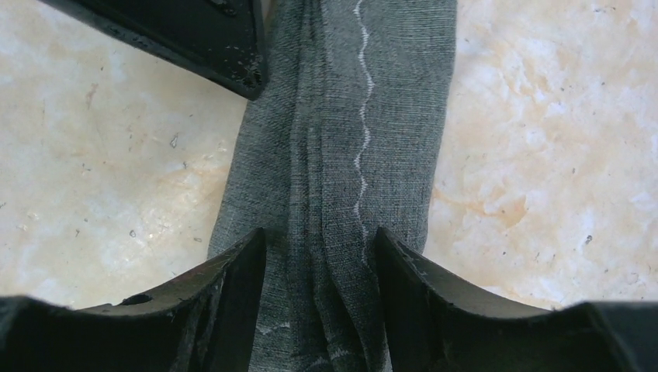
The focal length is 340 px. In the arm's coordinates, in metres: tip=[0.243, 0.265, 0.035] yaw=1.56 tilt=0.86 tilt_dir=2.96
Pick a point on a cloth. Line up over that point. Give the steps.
Cloth: at (334, 164)
Going straight down, the gripper lands at: (320, 234)
Gap right in the image ≈ 0.006 m
Gap up in the image ≈ 0.031 m
Image right, in the arm's axes = (cos(yaw), sin(yaw)) = (cos(1.56), sin(1.56)) = (0.011, 1.000)
Image up, in the arm's axes = (-sin(yaw), cos(yaw)) = (-1.000, 0.011)
Move = gap right * image right + gap up * image up = 0.006 * (0.011, 1.000) + 0.031 * (-1.000, 0.011) = (-0.031, 0.006) m
Goal = tip + move = (0.243, 0.265) + (-0.031, 0.006) = (0.212, 0.271) m
Length of the move = sqrt((-0.031)^2 + 0.006^2) = 0.032 m
Lined up before moving (within 0.02 m)? 0.032 >= 0.02, so no
